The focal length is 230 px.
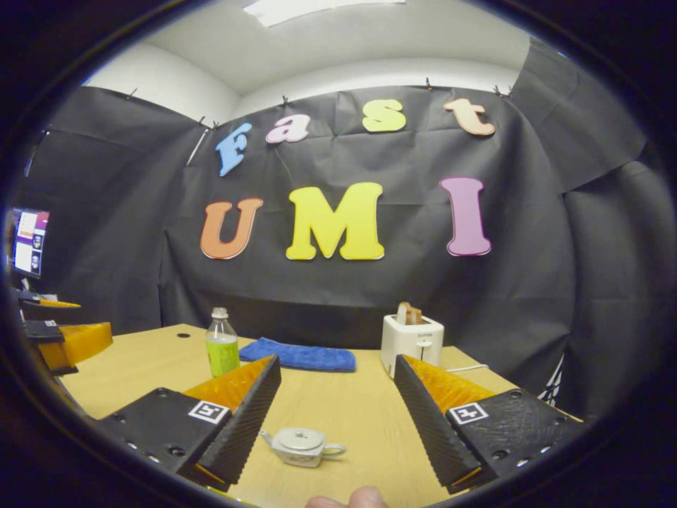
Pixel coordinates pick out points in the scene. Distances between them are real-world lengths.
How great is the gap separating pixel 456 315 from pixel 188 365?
2.700 feet

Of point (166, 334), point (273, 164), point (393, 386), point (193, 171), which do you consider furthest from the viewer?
point (193, 171)

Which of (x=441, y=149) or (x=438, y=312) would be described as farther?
(x=441, y=149)

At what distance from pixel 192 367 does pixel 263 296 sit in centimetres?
40.7

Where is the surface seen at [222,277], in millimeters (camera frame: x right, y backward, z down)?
(-474, -828, 107)

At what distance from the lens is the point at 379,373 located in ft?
1.679

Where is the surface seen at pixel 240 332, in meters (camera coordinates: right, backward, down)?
(-0.388, -0.780, 0.350)

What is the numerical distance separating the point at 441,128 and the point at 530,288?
31.19 inches

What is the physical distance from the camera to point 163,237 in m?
0.927

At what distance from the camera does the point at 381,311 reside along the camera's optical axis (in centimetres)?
69.4

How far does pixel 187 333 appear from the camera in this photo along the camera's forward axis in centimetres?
67.4

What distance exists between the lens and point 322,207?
0.803m

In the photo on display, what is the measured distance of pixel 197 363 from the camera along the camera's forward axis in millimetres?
452

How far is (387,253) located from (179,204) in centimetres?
108.9

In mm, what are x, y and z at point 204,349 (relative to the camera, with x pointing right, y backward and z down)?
(-428, -559, 339)

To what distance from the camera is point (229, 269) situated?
832 millimetres

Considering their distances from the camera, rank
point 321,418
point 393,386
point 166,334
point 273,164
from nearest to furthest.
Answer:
1. point 321,418
2. point 393,386
3. point 166,334
4. point 273,164

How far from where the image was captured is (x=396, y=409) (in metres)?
0.324

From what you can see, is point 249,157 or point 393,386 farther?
point 249,157

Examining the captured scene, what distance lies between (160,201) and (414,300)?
4.292 feet

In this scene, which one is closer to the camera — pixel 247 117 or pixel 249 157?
pixel 249 157

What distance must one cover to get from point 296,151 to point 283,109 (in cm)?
45.2

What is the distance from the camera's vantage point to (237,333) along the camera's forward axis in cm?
78.3
